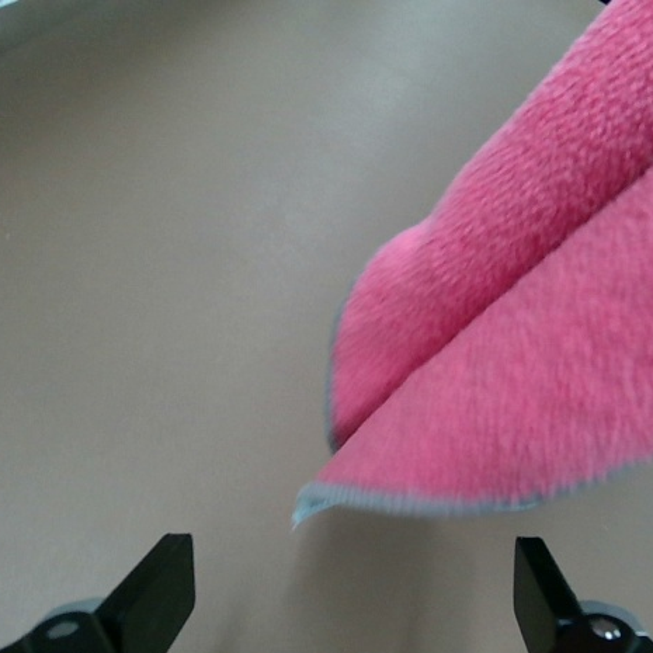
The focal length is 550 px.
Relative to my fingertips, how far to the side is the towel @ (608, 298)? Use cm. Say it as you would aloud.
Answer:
Right by six centimetres
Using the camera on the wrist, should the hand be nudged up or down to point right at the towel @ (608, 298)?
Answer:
Up
